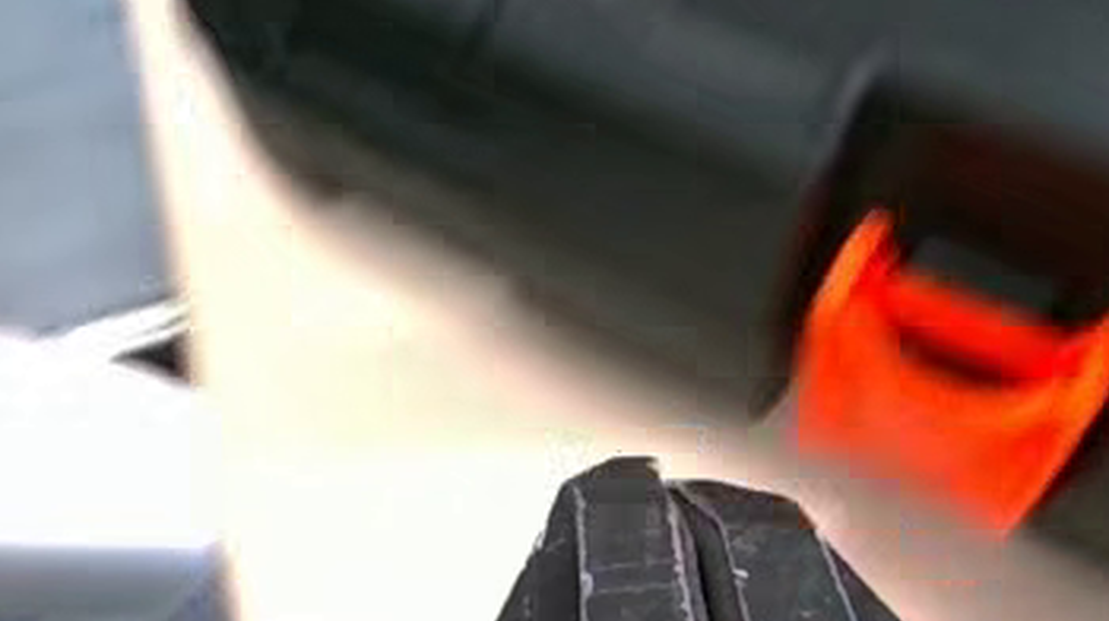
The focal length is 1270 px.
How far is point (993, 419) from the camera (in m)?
0.124
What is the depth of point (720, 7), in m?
0.130
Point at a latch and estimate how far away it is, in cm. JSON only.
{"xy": [967, 369], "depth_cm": 13.0}
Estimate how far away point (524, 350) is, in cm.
19.4
